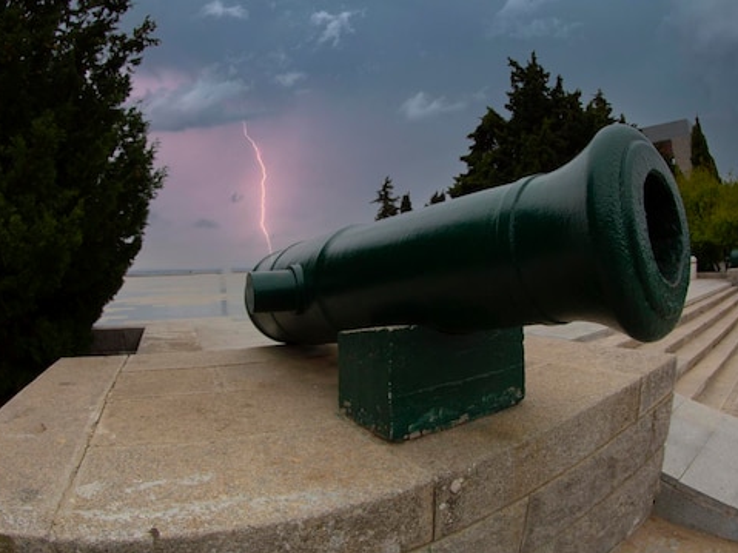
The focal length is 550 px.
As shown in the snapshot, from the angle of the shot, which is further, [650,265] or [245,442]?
[245,442]

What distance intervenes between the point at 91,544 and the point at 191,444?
58 cm

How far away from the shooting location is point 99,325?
6.24 meters

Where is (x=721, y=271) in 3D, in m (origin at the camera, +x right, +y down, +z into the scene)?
(14.98, -0.20, 22.73)

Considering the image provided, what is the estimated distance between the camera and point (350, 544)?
1329 millimetres

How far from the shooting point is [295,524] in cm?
126

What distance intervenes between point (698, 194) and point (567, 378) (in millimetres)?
25442

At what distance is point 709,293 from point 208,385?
12271 mm

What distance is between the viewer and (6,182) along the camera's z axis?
3.68 metres

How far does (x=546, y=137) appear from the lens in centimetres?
2333

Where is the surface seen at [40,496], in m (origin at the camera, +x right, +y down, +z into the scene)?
(-0.81, 0.54, 1.38)

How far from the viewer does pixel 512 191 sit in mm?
1462

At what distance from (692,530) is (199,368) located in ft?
8.71

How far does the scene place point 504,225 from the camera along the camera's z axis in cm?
141

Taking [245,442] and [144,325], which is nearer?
[245,442]

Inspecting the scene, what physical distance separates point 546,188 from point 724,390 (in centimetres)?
577

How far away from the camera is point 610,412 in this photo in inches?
85.7

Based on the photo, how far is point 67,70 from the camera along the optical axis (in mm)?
4387

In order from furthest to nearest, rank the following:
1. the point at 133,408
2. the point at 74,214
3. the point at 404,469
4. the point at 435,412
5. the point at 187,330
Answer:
the point at 187,330 > the point at 74,214 > the point at 133,408 > the point at 435,412 > the point at 404,469

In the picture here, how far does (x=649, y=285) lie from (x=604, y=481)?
4.28ft

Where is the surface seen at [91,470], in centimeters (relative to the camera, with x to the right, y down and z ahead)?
(-77, 54, 156)

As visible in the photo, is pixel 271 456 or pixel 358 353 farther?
pixel 358 353

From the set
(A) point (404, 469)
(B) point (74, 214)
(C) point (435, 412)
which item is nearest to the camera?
(A) point (404, 469)
